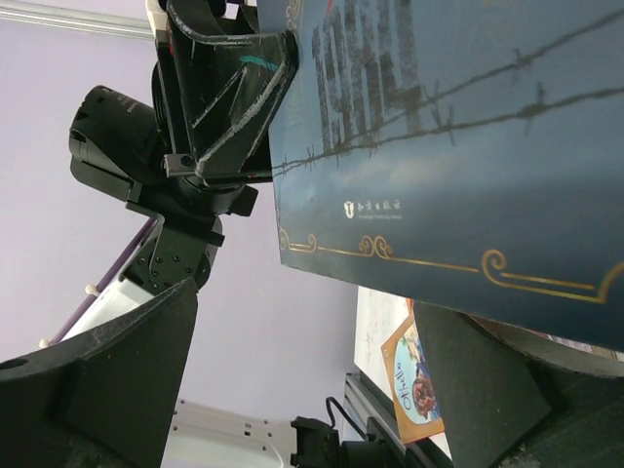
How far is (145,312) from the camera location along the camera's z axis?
0.109 m

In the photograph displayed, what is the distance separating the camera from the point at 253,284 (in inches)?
32.72

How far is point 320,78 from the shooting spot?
11.5cm

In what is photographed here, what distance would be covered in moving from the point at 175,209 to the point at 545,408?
0.907 feet

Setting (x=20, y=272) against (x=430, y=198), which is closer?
(x=430, y=198)

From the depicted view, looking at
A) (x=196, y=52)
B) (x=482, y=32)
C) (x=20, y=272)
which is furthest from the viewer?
(x=20, y=272)

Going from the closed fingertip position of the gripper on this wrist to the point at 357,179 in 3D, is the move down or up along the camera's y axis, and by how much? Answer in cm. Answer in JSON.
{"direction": "up", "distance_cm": 3.5}

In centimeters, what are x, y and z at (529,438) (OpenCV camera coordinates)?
(4.2, 3.9, 7.2)

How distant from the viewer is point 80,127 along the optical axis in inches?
9.89

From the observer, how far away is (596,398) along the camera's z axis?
5.5 cm

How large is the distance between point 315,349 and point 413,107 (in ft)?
2.639

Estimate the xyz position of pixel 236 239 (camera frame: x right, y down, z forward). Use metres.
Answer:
(-0.161, 0.010, 0.836)

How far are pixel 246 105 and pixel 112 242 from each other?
757 millimetres

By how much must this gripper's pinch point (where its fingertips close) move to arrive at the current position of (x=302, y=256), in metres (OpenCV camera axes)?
(-0.001, -0.012, -0.005)

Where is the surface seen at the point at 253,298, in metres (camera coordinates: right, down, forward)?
(-0.124, 0.139, 0.828)

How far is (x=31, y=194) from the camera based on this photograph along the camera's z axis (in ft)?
2.598

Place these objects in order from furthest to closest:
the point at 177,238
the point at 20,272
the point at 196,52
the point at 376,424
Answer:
the point at 20,272 → the point at 376,424 → the point at 177,238 → the point at 196,52

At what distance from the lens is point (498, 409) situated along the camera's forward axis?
84mm

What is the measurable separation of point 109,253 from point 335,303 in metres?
0.496

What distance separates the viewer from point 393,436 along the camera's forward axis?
52.6 cm

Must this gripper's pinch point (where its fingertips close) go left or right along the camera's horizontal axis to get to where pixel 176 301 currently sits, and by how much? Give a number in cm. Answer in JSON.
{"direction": "left", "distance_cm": 4.2}

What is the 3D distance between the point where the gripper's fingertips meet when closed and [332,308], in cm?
71.3

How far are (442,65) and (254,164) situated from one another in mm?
134

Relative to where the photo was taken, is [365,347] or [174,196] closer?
[174,196]

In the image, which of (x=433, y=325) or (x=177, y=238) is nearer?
(x=433, y=325)

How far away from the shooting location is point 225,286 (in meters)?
0.824

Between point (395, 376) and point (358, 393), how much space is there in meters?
0.248
